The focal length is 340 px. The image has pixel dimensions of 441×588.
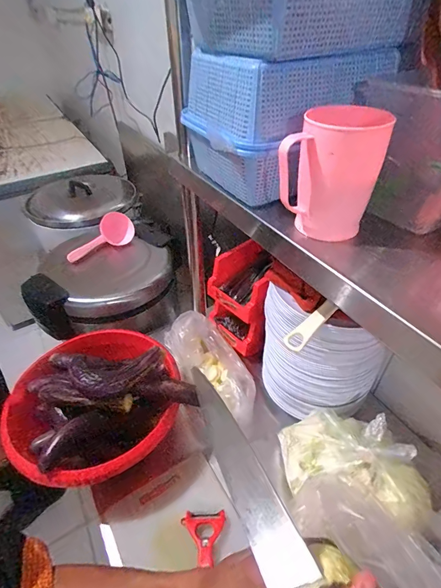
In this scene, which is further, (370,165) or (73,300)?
(73,300)

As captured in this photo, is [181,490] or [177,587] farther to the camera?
[181,490]

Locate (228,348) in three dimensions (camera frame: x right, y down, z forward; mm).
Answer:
(19, 123, 756)

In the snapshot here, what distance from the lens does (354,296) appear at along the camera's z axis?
0.708m

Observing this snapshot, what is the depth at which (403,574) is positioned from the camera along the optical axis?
0.368 metres

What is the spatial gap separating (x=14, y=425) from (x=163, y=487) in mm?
297

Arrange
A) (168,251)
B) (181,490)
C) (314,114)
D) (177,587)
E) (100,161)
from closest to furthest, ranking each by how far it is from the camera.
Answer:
(177,587), (314,114), (181,490), (168,251), (100,161)

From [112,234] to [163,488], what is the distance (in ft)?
2.321

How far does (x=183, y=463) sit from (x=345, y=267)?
0.470 metres

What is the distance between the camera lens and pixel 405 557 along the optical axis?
37.7 cm

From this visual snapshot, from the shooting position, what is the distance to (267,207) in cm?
47.7

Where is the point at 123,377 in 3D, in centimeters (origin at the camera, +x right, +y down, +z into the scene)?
(-15.9, 13.8, 55.4)

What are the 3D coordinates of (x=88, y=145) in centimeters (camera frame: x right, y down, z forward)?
(-89.9, -101.1, 229.3)

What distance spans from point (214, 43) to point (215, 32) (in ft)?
0.035

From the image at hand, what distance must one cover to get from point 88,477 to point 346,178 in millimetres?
562

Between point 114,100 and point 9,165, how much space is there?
933 millimetres

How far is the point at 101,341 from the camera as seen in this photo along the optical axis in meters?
0.727

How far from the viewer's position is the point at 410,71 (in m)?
0.417

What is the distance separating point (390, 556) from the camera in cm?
38.3

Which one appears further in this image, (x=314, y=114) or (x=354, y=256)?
(x=354, y=256)

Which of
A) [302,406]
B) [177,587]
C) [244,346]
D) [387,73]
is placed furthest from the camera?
[244,346]

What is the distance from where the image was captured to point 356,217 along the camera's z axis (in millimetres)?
403

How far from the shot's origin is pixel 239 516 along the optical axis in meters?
0.587
